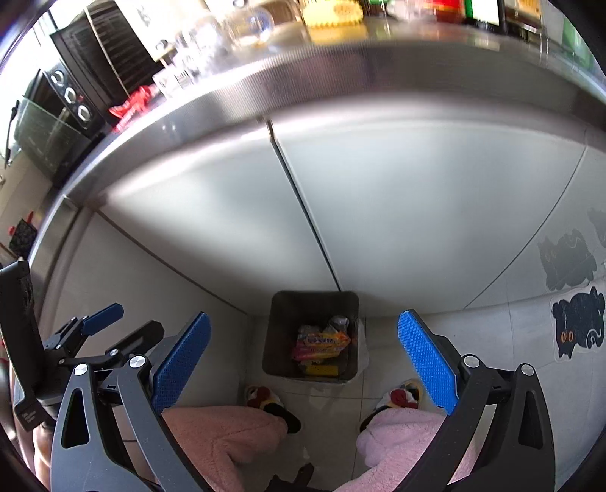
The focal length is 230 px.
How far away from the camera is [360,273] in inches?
16.69

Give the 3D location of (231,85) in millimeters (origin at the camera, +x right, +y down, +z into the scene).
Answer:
(-47, -108, 121)

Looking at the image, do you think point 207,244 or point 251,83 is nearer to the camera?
point 251,83

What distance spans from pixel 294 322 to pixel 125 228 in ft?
1.59

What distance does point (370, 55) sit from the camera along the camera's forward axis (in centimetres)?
9.6

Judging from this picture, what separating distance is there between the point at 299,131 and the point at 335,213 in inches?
4.68

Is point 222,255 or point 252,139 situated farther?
point 222,255

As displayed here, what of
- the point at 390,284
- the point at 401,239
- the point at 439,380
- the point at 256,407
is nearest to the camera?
the point at 439,380

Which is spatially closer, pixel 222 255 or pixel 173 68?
pixel 173 68

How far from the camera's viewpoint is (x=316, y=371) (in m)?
0.59

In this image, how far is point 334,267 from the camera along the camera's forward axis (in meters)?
0.41

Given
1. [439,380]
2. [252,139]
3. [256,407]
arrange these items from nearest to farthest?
[439,380], [252,139], [256,407]

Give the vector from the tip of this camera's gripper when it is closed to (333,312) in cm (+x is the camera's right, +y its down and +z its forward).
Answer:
(8.2, 13.1, 46.6)

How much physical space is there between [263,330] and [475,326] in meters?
0.80

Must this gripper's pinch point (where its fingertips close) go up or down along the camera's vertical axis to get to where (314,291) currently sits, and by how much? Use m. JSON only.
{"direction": "down", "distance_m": 0.062}

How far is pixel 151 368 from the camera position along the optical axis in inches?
2.39

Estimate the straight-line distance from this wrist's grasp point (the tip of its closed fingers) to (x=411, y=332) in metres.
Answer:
0.06

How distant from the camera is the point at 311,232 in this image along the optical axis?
0.32 metres

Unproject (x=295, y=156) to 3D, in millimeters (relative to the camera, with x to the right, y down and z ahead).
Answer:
(-6, -87, 209)

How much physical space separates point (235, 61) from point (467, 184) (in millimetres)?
280

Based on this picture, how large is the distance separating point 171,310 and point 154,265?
4.71 inches

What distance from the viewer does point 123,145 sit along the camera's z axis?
15.6cm

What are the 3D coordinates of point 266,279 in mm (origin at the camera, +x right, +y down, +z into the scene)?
(-77, 67, 490)

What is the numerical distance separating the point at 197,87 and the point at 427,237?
0.32m

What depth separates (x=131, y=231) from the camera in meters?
0.36

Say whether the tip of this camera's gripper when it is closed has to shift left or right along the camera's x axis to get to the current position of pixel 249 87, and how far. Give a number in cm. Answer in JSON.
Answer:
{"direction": "left", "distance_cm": 3.5}

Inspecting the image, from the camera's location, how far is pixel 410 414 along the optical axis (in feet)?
1.29
